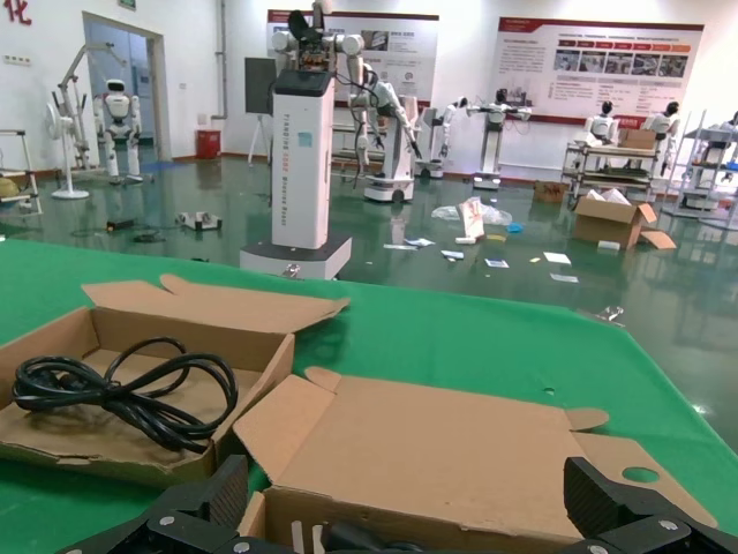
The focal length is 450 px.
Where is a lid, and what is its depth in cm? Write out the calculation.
Pixel: (224, 306)
Endpoints: (83, 285), (325, 318)
Span in the image = √((325 − 83)² + (318 − 285)²) = 244 px
Actual span ≈ 30.6 cm
Depth = focal length × actual span ÷ span in the image = 450 × 30.6 ÷ 244 = 56.4 cm
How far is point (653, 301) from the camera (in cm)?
317.9
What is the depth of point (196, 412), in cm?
43.4
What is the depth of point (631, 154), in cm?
603.8
